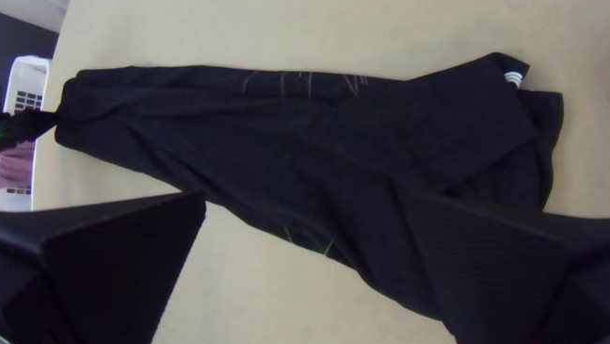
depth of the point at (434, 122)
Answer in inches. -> 9.5 in
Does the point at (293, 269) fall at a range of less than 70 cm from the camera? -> yes
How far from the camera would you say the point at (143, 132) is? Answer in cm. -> 38.2 cm
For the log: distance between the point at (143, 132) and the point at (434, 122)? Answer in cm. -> 34.3 cm
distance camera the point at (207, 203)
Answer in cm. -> 35.3 cm
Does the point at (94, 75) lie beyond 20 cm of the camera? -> yes
